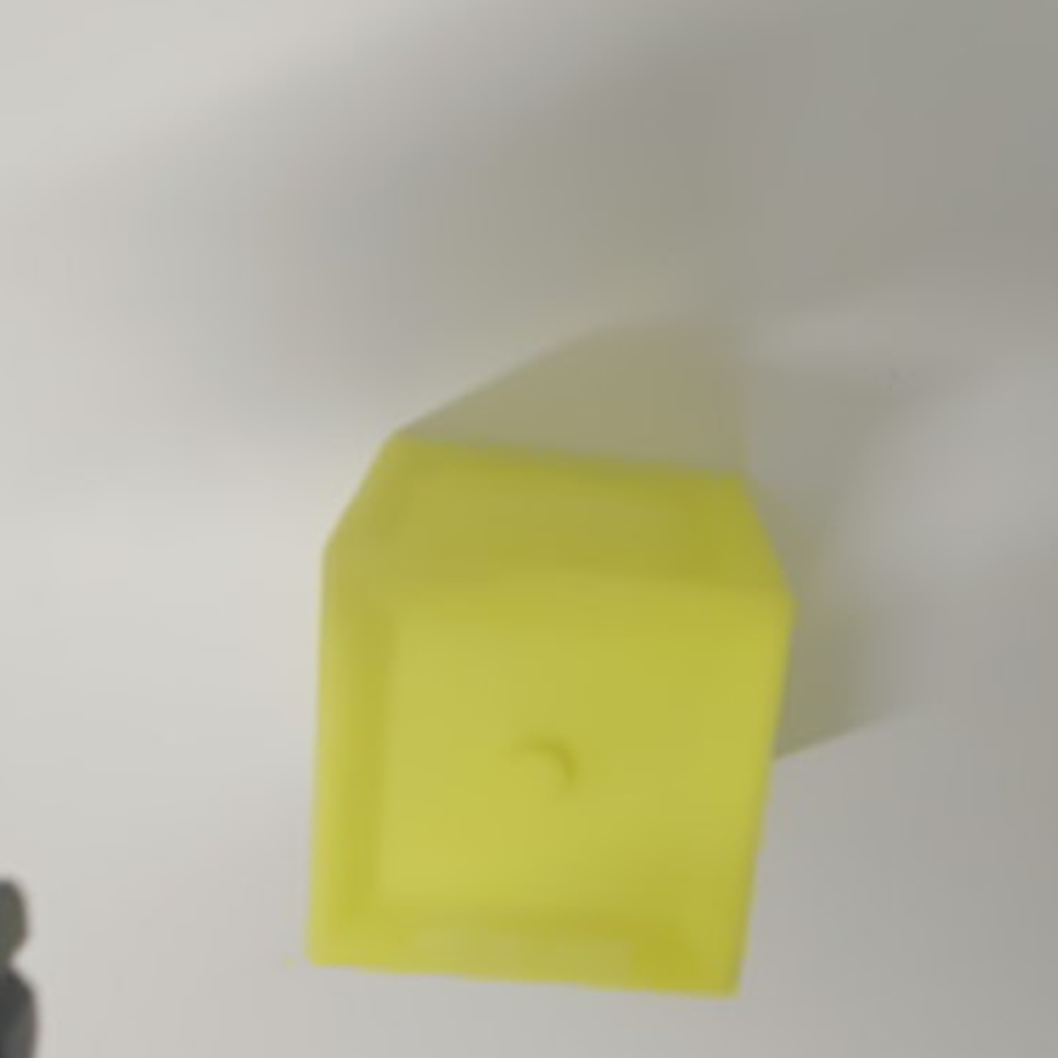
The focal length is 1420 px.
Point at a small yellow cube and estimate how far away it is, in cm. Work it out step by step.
Position in the image: (557, 632)
Opposite edges: (321, 695), (771, 740)
Apparent size = sqrt((771 - 321)**2 + (740 - 695)**2) = 452 px
Actual size ~ 5.2 cm
Depth = focal length * actual size / apparent size = 1420 * 5.2 / 452 = 16.3 cm
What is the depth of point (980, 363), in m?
0.210
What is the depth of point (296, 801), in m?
0.228
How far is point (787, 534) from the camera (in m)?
0.216
